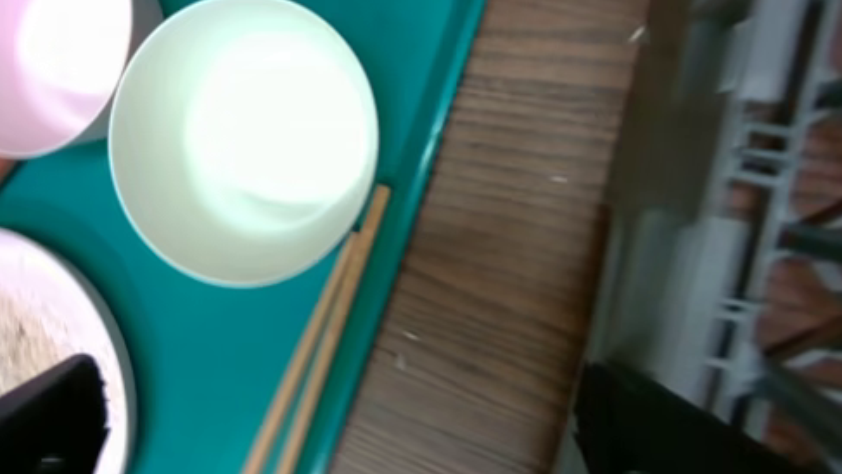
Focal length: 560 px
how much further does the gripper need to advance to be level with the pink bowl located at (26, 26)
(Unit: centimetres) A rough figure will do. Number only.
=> 24
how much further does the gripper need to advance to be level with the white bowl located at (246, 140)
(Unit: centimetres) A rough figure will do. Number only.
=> 19
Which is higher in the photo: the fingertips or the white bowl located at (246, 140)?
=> the white bowl located at (246, 140)
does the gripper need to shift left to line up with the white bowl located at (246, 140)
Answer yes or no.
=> yes
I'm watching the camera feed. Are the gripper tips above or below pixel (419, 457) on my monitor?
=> above
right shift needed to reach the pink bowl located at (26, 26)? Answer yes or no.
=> no
